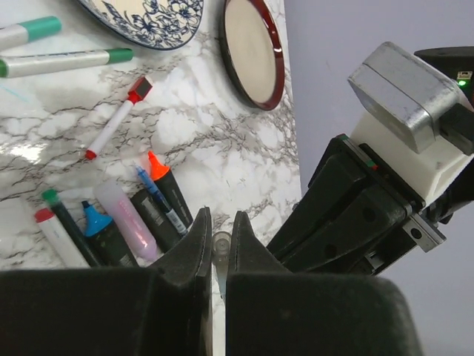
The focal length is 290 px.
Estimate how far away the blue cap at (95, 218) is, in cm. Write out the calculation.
True size ≈ 1.8 cm
Edges: (87, 219), (109, 217)
Size in pixels = √((109 − 87)² + (219 − 217)²) = 22 px
Distance = focal length × true size ÷ size in pixels = 290 × 1.8 ÷ 22 = 23.7 cm
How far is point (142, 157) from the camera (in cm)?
30.4
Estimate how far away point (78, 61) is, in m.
0.242
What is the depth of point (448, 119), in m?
0.115
